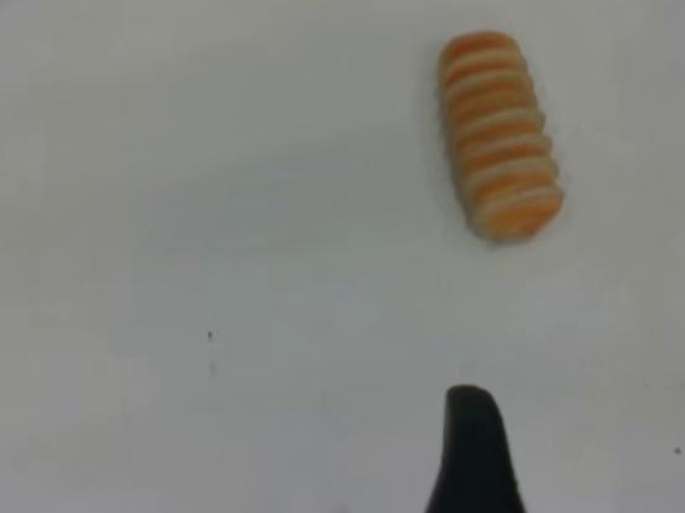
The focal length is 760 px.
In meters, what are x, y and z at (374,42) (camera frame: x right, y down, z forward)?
(0.024, -0.159, 0.570)

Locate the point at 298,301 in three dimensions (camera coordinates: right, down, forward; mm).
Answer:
(-29, 30, 507)

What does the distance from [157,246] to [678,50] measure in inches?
15.55

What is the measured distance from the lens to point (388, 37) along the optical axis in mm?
571

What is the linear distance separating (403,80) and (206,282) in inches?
8.04

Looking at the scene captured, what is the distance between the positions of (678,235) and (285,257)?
261 mm

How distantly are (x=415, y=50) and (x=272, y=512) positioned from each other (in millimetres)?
339

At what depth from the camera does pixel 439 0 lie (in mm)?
579

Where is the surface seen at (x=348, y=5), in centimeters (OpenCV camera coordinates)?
(0.5, -19.1, 58.3)

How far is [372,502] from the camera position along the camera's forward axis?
0.459 m

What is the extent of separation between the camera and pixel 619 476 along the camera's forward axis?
1.493ft

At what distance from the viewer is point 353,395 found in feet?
1.583

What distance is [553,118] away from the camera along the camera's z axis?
0.539m

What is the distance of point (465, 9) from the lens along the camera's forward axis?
1.885 feet

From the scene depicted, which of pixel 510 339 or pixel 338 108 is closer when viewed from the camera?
pixel 510 339

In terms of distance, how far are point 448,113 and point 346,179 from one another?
83mm

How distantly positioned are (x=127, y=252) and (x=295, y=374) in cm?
14.6

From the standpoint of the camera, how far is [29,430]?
1.608ft

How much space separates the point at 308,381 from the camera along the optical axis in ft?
1.600

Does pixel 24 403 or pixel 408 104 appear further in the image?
pixel 408 104

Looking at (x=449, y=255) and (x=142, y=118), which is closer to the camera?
(x=449, y=255)
